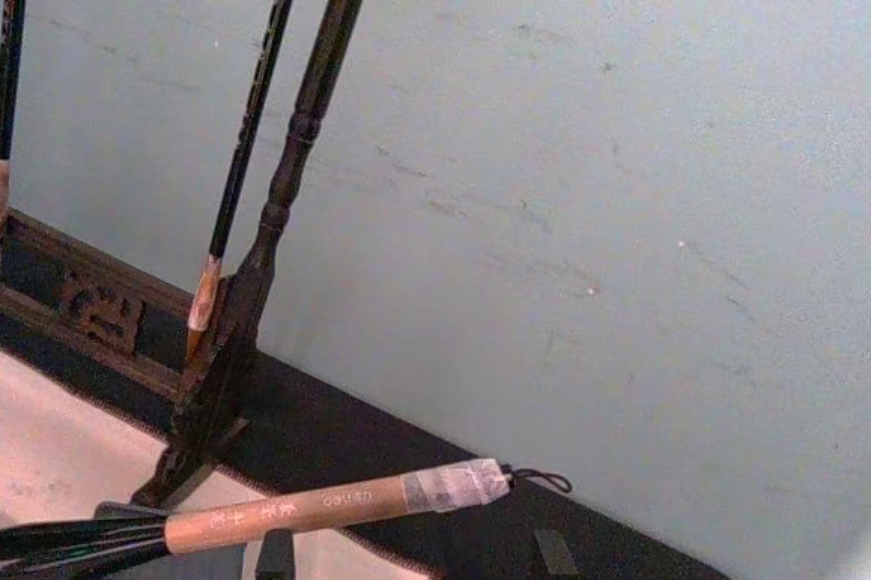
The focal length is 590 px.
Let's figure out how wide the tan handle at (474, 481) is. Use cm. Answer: 1.3 cm
